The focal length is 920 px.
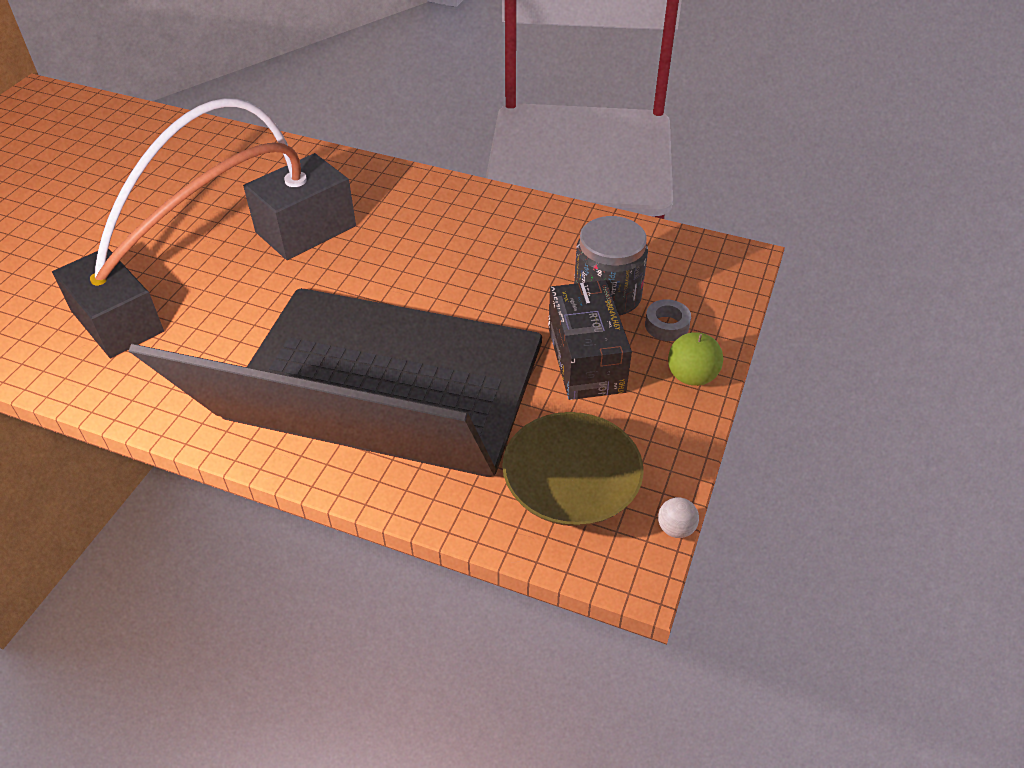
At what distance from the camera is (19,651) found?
184.6 cm

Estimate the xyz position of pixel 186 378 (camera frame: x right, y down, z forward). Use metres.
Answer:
(-0.312, -0.005, 0.878)

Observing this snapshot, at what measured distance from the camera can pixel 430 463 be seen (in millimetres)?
975

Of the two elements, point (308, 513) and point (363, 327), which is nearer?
point (308, 513)

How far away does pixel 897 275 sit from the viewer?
2.622 meters

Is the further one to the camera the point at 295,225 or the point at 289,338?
the point at 295,225

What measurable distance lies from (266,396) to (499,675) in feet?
3.670

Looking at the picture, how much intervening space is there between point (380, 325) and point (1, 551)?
1.131 m

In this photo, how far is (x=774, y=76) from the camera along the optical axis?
3375 millimetres

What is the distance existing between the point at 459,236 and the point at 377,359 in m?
0.259

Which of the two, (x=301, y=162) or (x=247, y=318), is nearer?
(x=247, y=318)

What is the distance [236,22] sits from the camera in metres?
3.296

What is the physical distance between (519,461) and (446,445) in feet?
0.361

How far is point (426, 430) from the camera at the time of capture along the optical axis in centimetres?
84.0

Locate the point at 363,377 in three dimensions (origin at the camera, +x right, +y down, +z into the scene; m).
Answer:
(-0.170, -0.007, 1.048)

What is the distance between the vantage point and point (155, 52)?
316.8 cm

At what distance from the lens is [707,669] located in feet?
5.970
